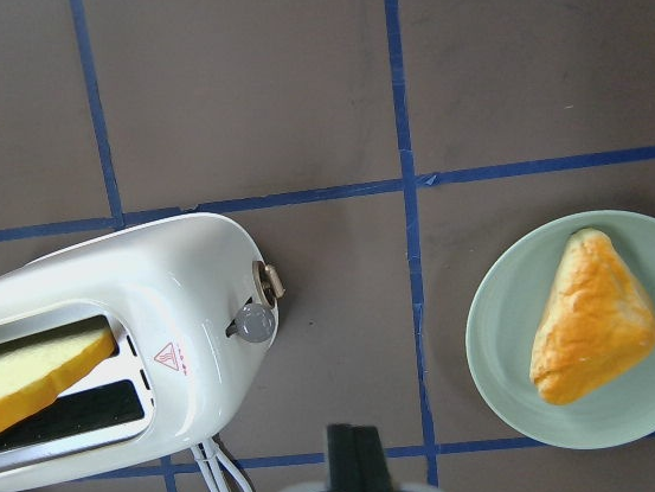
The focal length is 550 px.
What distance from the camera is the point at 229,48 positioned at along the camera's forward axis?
1.419 feet

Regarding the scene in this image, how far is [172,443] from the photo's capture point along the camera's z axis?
323 mm

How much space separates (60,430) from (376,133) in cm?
30.8

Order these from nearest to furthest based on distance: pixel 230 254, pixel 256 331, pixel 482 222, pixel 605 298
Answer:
pixel 256 331
pixel 230 254
pixel 605 298
pixel 482 222

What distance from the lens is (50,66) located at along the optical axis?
44.2 cm

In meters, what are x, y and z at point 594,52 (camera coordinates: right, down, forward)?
(0.198, -0.144, 0.419)

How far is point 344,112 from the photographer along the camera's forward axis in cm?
43.8

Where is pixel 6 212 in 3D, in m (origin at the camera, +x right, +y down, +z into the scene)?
(-0.277, -0.029, 0.467)

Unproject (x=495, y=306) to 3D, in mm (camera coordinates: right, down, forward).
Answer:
(136, 49, 451)

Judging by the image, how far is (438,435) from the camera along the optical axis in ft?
1.599

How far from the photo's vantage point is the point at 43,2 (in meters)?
0.432

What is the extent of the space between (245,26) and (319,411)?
0.328 metres

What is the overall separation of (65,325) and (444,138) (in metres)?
0.306

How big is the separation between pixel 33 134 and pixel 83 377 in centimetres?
25.8

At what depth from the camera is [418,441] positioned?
0.490 m

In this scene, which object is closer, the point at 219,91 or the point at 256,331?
the point at 256,331

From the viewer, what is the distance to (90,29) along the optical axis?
1.426 feet

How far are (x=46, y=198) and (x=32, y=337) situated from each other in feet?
0.537

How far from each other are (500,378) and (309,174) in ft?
0.763

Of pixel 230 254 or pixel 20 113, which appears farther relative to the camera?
pixel 20 113

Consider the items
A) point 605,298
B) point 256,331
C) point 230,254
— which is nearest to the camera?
point 256,331

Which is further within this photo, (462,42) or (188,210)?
(188,210)

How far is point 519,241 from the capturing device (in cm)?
43.5
